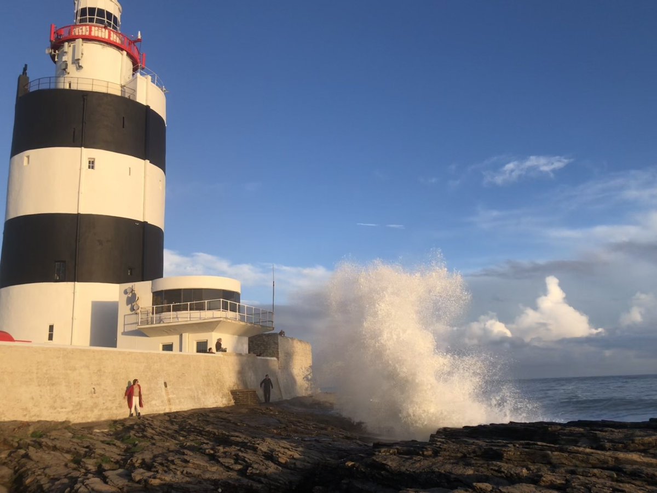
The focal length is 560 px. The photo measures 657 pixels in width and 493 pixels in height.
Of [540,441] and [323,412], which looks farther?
[323,412]

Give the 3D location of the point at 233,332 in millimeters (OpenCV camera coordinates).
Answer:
(-3850, 3473, 22500)

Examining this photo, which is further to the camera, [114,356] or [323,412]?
[323,412]

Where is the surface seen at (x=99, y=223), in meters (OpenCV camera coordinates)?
(-9.74, -0.99, 23.59)

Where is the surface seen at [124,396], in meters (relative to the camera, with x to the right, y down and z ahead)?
(-5.81, 4.25, 15.76)

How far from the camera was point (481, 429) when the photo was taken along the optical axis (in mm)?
11750

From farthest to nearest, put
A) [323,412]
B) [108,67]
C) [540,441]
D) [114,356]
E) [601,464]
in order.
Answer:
[108,67], [323,412], [114,356], [540,441], [601,464]

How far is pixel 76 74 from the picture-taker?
25.5 metres

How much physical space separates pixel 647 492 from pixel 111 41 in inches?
1068

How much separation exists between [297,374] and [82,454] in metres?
17.6

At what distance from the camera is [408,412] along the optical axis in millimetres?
17109

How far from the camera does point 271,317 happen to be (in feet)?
78.0

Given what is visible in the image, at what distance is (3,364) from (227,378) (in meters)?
8.91

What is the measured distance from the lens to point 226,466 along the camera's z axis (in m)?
10.3

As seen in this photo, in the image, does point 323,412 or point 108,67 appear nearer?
point 323,412

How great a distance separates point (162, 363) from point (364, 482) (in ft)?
34.4

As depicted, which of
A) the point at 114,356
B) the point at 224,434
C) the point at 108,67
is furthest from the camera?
the point at 108,67

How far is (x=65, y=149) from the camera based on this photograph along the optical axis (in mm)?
23625

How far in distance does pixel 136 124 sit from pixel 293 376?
1420 centimetres

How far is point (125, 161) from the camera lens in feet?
81.3

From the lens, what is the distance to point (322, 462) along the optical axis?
10117 mm

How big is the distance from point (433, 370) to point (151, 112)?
710 inches

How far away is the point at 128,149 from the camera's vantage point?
25016mm
